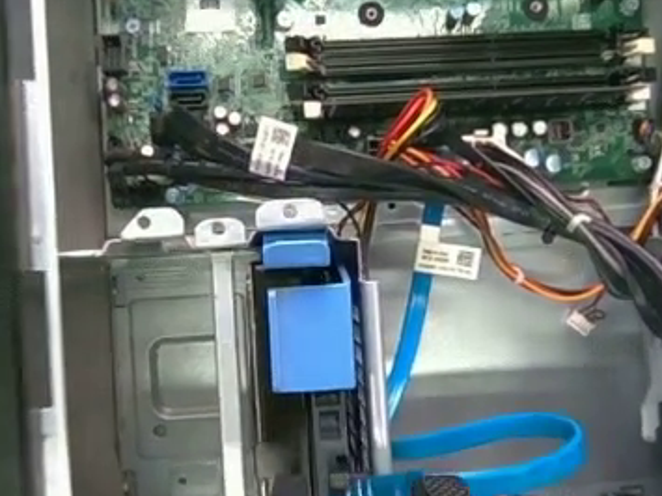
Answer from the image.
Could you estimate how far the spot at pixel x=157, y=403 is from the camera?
The spot at pixel x=157, y=403 lies at roughly 33.3 centimeters from the camera.

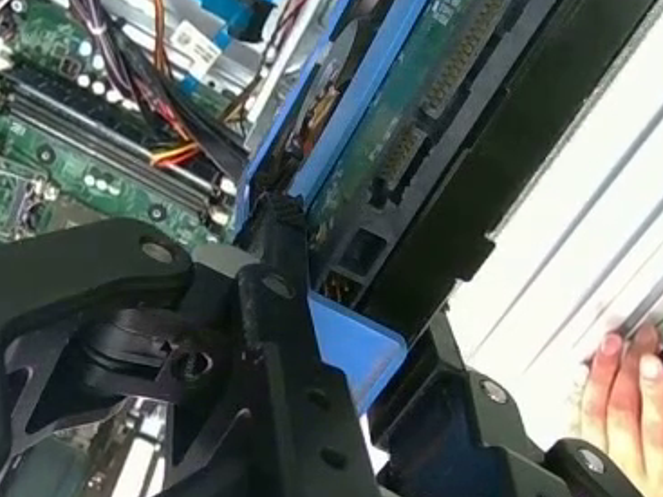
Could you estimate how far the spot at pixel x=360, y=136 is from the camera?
The spot at pixel x=360, y=136 lies at roughly 13.7 centimeters from the camera.

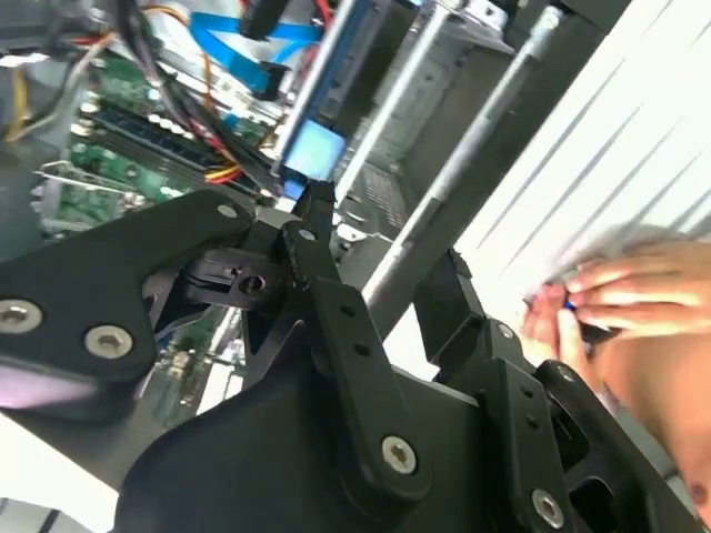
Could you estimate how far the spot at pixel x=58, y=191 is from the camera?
The spot at pixel x=58, y=191 lies at roughly 35.7 centimeters from the camera.

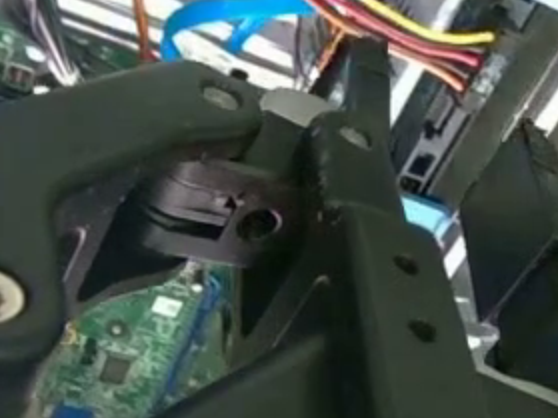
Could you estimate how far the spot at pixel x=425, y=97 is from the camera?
The spot at pixel x=425, y=97 lies at roughly 21.2 centimeters from the camera.

